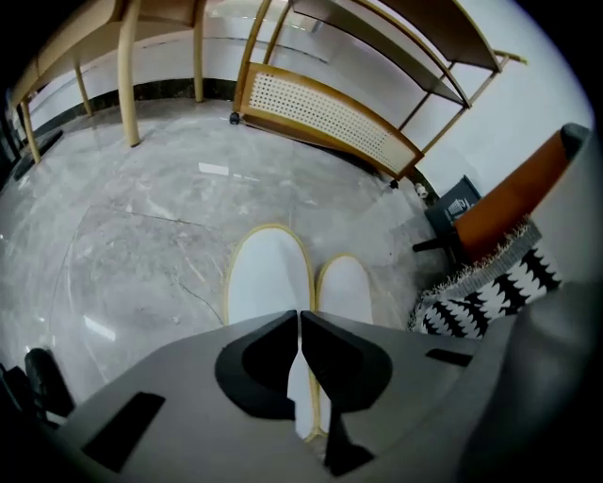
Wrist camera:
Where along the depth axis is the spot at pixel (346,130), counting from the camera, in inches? About 14.2 inches.
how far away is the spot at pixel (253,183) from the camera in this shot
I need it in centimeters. The depth is 26.3 centimeters.
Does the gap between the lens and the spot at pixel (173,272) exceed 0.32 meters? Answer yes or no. no
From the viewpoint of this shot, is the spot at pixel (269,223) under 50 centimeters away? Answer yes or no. yes
